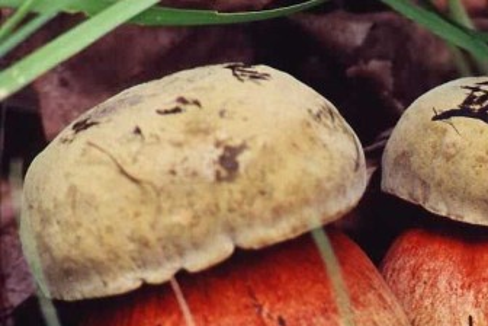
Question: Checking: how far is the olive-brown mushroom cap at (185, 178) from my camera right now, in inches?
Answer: Estimated at 14.0 in.

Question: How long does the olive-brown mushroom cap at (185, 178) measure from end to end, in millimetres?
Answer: It measures roughly 81 mm.

